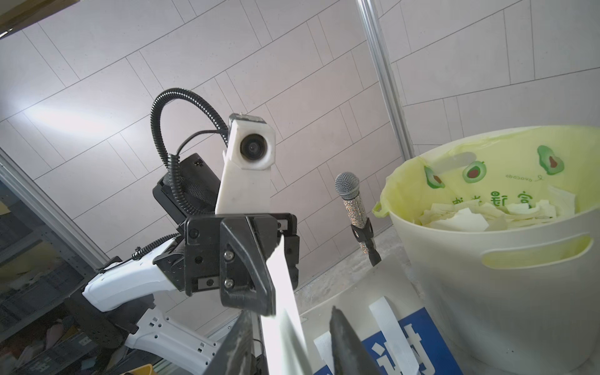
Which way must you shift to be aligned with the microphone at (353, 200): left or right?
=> Right
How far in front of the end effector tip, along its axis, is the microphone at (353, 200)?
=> Approximately 0.334 meters
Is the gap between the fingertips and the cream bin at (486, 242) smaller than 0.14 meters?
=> No
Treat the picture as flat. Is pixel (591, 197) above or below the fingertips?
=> Above
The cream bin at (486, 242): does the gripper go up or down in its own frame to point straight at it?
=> Down
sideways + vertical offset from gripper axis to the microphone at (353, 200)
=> Right: 0.130 meters and down: 0.114 meters
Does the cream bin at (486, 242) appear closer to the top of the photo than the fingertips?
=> Yes
